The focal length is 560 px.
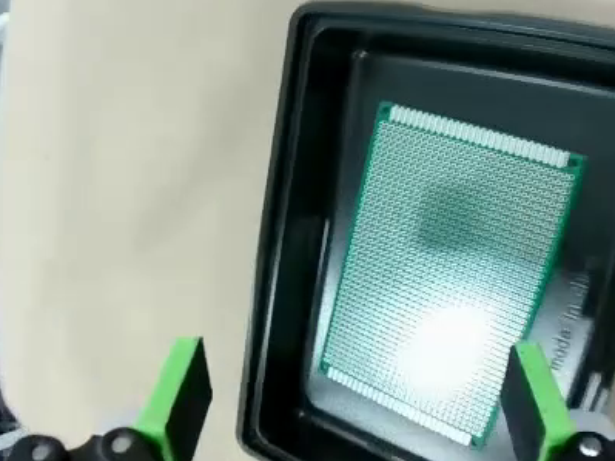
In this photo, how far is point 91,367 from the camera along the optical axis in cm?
36.5

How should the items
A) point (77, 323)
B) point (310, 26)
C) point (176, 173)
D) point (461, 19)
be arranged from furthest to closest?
point (77, 323) → point (176, 173) → point (310, 26) → point (461, 19)

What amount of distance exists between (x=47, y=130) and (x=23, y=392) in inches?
9.87

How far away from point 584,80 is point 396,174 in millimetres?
79

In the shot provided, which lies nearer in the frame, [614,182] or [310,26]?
[614,182]

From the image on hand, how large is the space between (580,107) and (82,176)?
0.973ft

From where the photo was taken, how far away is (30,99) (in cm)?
37.9

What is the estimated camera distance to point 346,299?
228mm

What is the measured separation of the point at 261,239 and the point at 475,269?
0.263 feet

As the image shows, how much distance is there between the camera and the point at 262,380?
0.226m

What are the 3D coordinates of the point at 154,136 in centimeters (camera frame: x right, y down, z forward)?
(-8.4, -5.0, 29.0)

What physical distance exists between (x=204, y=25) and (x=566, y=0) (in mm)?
173

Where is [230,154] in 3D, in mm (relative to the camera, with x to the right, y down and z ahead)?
(-37, -36, 259)

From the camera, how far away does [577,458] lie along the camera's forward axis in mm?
87

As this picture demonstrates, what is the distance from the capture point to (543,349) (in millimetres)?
181

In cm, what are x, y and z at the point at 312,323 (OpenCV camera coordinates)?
(0.2, 4.0, 23.7)

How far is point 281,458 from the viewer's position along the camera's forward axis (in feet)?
0.739

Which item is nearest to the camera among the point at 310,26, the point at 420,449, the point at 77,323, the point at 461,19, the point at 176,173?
the point at 461,19

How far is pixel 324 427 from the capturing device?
0.240m

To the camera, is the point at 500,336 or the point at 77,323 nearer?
the point at 500,336

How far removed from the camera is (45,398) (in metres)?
0.423

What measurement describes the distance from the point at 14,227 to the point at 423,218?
1.169 feet

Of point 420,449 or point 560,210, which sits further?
point 420,449
